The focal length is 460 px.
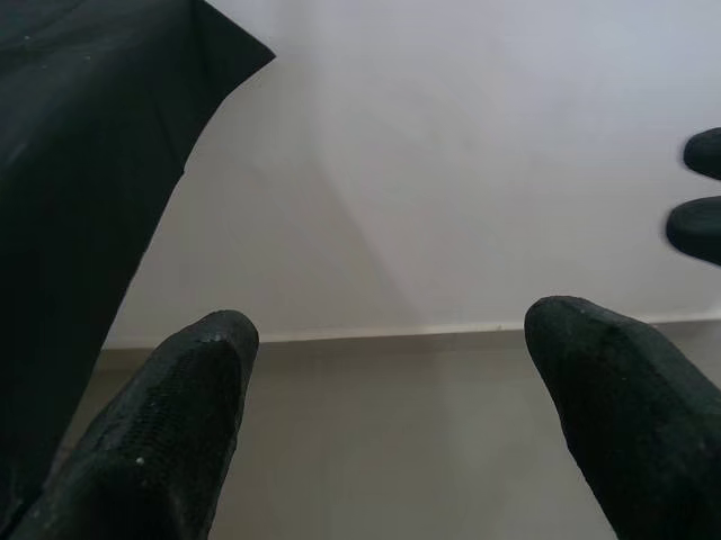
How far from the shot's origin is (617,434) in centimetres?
6.9

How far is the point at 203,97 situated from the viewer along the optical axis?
1.445ft

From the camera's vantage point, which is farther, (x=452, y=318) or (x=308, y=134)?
(x=452, y=318)

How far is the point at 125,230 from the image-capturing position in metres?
0.299

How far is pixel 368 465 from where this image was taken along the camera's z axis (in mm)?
834

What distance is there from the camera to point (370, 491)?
809 mm

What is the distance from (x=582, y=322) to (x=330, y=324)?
0.854 meters

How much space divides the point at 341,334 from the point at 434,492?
0.341 m

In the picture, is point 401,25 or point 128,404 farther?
point 401,25

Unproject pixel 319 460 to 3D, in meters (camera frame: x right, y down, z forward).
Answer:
(-0.081, 0.350, 0.835)

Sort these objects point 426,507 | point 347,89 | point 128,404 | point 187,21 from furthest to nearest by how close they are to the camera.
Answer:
point 426,507, point 347,89, point 187,21, point 128,404

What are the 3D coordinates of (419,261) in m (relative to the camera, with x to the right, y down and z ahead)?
(0.100, -0.013, 0.827)

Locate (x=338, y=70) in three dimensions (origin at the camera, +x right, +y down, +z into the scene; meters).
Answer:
(-0.032, -0.248, 0.571)

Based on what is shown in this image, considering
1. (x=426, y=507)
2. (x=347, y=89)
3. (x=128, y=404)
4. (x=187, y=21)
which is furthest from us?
(x=426, y=507)

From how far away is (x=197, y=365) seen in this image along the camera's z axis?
7.6 cm

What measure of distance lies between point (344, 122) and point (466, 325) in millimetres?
535

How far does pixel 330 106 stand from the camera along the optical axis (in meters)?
0.604

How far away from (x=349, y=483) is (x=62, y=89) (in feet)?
2.443

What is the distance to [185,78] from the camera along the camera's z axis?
409 millimetres

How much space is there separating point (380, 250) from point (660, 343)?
73.0 cm

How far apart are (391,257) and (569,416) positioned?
734 millimetres

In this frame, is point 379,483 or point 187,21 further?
point 379,483

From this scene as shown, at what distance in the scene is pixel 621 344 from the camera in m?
0.073
